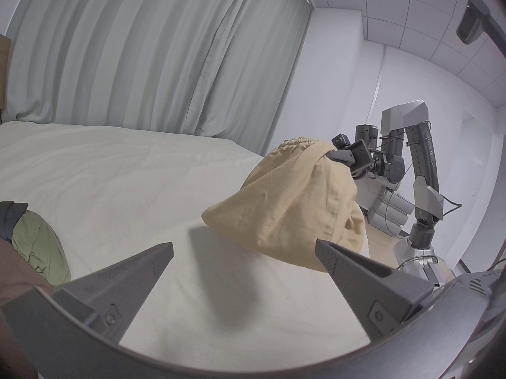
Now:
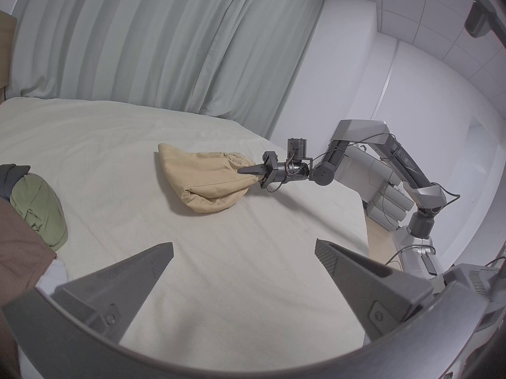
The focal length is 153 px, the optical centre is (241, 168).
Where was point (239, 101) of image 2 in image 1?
[233, 119]
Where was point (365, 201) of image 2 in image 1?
[365, 209]
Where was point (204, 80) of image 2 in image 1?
[198, 102]
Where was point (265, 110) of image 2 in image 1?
[260, 127]
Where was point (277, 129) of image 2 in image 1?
[273, 144]
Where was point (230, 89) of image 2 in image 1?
[223, 108]
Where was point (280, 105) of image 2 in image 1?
[274, 120]
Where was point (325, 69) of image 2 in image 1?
[316, 82]
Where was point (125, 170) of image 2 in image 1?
[121, 204]
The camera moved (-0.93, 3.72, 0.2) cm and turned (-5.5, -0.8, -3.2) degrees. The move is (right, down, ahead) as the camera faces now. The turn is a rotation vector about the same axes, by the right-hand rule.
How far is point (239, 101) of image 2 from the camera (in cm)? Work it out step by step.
Match in image 1: (233, 119)
Lens distortion: small
With the camera's turn undone = (233, 119) rotated by (5.5, 0.8, 3.2) degrees = (238, 102)
Shift in x = 238 - 239 = -1 px, too small to triangulate
Estimated depth: about 159.1 cm
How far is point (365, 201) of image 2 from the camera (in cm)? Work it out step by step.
Match in image 1: (365, 209)
Lens distortion: too large to triangulate
Estimated depth: about 210.1 cm
